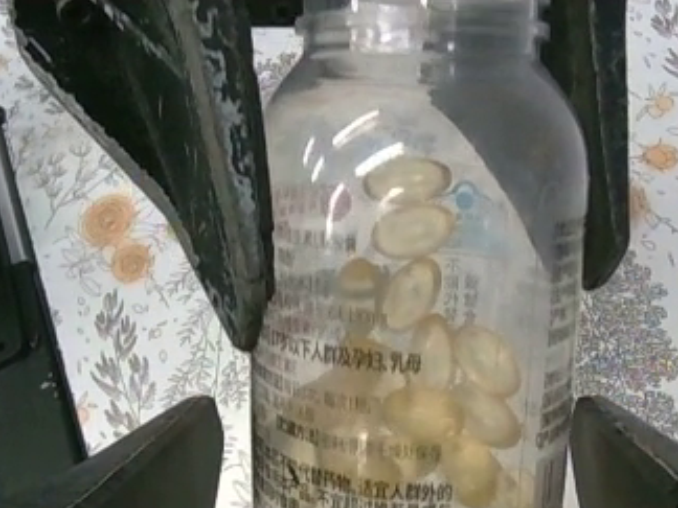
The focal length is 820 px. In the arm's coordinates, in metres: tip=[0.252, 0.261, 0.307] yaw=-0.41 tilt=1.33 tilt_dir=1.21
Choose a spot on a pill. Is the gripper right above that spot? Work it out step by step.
Pill: at (407, 233)
Going straight down, the gripper lands at: (389, 420)
Error right in the picture ~ 0.012 m
Error up in the picture ~ 0.006 m
Picture right, in the arm's axes = (cos(yaw), sin(yaw)) = (cos(-0.41), sin(-0.41)) = (0.917, -0.399)
Picture up, in the arm's axes = (-sin(yaw), cos(yaw)) = (0.399, 0.917)
Move = error right * picture right + error up * picture up = 0.012 * (0.917, -0.399) + 0.006 * (0.399, 0.917) = (0.013, 0.001) m
Goal = tip + move = (0.252, 0.261) + (0.013, 0.001) = (0.265, 0.262) m
Length of the move = sqrt(0.013**2 + 0.001**2) = 0.013 m
Lined up (within 0.02 m)? 0.013 < 0.02, so yes
